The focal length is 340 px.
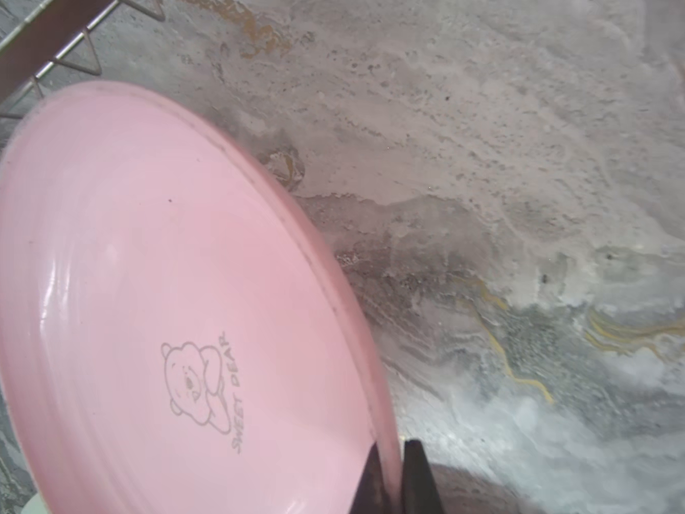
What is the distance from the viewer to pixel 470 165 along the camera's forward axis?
0.506 feet

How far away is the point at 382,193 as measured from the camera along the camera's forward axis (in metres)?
0.170

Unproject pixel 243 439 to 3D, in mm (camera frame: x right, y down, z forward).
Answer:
(-37, 66, 138)

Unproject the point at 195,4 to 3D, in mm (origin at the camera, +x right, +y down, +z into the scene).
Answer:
(-76, -125, 199)

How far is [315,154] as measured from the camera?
18.1cm

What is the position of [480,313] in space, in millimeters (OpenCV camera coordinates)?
(67, 26, 157)

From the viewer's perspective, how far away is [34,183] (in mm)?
146

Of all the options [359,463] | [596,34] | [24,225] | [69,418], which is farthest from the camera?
[69,418]

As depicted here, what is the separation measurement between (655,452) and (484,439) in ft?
0.245

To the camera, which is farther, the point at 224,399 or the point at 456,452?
the point at 456,452

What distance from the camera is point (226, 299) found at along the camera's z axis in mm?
128

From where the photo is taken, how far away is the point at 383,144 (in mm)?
168

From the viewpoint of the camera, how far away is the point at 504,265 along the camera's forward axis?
0.152 m

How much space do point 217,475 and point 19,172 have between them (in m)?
0.128

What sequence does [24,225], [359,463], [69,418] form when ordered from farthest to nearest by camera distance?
[69,418] → [24,225] → [359,463]

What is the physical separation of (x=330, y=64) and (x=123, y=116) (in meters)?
0.098

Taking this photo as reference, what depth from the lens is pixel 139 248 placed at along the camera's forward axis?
144 millimetres

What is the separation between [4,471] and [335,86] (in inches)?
13.54

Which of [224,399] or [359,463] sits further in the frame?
[224,399]

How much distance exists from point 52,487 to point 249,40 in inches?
8.52

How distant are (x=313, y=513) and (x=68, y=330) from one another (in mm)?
133

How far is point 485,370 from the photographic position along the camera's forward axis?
15.8 centimetres

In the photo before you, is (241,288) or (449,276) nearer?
(241,288)
